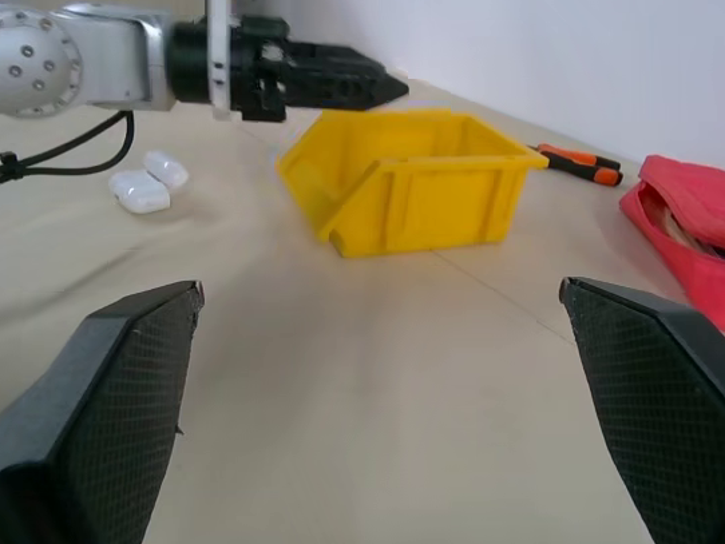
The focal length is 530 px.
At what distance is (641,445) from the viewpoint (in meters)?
0.075

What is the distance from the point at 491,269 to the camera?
434mm

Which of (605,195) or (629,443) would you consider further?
(605,195)

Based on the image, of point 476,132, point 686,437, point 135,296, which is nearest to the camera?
point 686,437

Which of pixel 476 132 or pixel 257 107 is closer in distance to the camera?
pixel 257 107

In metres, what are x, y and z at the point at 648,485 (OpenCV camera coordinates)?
(0.040, 0.030, 0.074)

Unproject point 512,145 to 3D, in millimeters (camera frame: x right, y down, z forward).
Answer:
(135, -115, 475)

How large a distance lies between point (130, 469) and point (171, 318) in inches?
0.99

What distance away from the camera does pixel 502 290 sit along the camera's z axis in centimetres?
40.7

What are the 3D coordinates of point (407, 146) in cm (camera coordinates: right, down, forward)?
(4.4, -12.5, 52.1)

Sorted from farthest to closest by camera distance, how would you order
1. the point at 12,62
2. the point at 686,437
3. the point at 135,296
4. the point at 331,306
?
the point at 331,306 → the point at 12,62 → the point at 135,296 → the point at 686,437

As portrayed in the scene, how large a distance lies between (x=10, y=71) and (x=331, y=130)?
10.37 inches

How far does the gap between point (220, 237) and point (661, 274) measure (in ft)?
1.244

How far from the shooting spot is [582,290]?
0.097m

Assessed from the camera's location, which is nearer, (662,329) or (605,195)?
(662,329)

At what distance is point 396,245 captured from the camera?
0.428 m

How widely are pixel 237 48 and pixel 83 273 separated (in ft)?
0.605

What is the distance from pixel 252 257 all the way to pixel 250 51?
154mm

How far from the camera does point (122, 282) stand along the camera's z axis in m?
0.354

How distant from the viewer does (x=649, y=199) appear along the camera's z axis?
524 millimetres

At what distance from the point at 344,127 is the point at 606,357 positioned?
0.427 metres

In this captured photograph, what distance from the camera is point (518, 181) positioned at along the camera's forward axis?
434 mm

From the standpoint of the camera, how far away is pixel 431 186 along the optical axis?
40.9 cm
